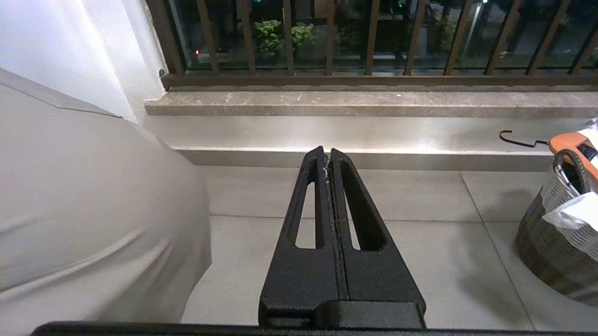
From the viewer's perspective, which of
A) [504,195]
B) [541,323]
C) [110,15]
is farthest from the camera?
[504,195]

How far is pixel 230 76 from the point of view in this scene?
3.345ft

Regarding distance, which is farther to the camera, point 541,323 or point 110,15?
point 110,15

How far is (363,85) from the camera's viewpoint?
1.001m

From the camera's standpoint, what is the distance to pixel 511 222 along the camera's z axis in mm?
928

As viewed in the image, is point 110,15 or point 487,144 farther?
point 487,144

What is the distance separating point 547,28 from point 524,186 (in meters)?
0.495

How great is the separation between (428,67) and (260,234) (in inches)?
29.83

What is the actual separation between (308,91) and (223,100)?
0.282 metres

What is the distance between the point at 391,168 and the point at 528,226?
45.2cm

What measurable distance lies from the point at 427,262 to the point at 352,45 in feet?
2.263

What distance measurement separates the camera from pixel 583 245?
608 millimetres

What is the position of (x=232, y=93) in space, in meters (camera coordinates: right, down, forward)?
(-0.227, -0.259, 1.037)

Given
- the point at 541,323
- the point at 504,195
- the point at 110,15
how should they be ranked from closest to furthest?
the point at 541,323, the point at 110,15, the point at 504,195

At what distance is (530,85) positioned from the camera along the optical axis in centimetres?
96.1

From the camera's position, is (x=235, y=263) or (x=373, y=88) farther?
(x=373, y=88)

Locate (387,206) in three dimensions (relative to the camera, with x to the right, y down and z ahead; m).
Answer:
(0.286, 0.123, 0.998)

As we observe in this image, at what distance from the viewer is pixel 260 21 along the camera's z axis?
3.079 feet

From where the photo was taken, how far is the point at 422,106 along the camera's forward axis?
37.14 inches

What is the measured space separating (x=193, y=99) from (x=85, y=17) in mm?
353

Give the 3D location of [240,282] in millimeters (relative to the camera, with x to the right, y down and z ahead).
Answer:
(-160, 307, 824)

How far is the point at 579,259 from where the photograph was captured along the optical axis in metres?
0.637

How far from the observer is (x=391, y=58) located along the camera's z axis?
984 mm
